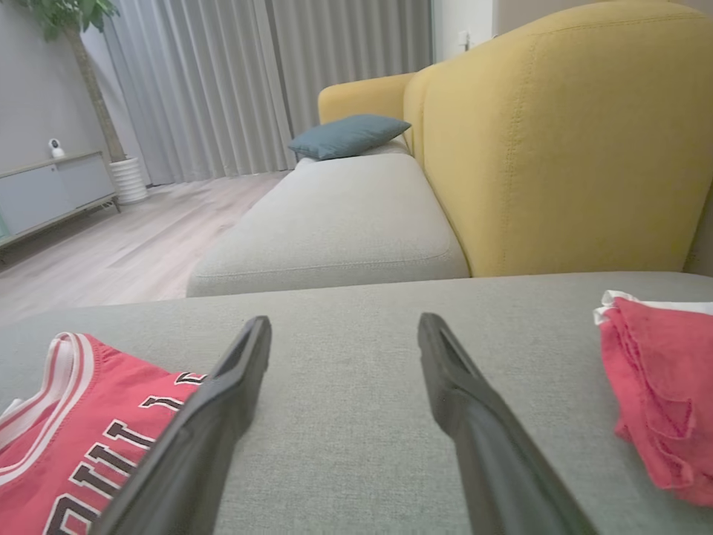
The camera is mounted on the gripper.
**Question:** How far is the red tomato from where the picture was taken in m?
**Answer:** not found

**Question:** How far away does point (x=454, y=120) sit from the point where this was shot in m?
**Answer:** 0.851

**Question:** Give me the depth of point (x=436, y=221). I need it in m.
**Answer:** 0.796

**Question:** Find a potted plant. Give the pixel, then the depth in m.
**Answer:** (x=87, y=73), 2.914 m

